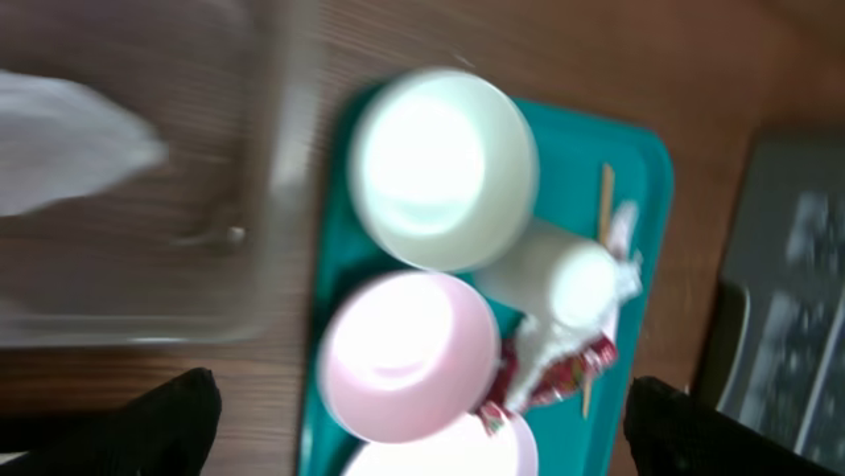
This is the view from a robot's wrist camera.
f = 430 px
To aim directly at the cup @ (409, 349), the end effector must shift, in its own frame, down.
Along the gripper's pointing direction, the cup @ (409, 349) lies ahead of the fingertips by 181 millimetres.
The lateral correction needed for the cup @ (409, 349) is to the left.
